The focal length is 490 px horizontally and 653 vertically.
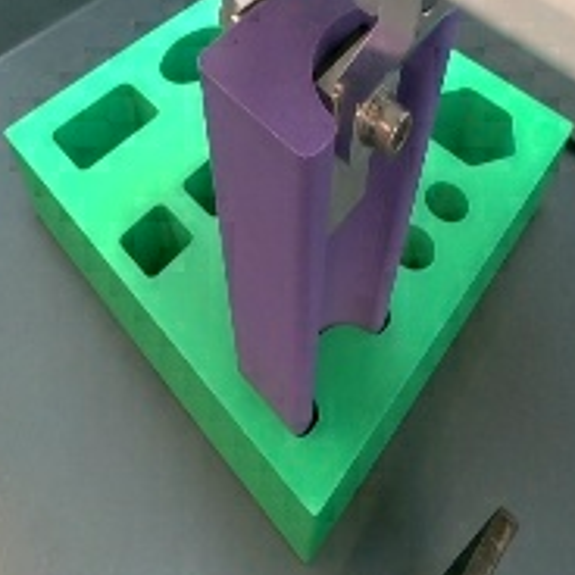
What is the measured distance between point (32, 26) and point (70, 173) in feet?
0.68

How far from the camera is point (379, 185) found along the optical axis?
0.16m

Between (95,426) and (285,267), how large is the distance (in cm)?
15.5

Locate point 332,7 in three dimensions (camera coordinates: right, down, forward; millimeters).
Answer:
(11, -52, 120)

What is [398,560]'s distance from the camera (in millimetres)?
217

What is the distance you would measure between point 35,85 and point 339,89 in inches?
13.19

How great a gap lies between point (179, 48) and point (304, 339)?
219 mm

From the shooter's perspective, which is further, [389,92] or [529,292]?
[529,292]

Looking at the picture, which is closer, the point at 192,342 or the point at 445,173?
the point at 192,342

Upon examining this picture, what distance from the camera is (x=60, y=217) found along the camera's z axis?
254 mm

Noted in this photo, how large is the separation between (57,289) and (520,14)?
27.0 centimetres

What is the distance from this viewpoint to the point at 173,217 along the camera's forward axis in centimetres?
24.2

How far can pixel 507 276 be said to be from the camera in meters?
0.29

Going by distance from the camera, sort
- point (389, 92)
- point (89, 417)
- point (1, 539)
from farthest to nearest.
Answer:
1. point (89, 417)
2. point (1, 539)
3. point (389, 92)

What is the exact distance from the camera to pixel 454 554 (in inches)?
8.63

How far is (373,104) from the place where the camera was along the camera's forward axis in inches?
4.52

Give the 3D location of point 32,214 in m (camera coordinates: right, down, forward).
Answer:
(-0.163, -0.035, 0.305)

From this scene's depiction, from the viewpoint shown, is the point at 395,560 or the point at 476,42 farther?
the point at 476,42

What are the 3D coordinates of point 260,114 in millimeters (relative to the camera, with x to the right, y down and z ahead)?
(-6, -29, 109)

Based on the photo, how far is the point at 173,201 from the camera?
0.799 ft

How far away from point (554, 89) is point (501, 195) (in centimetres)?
13.9

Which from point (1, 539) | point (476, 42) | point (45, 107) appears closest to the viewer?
point (1, 539)

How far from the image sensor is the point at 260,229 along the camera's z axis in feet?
0.43
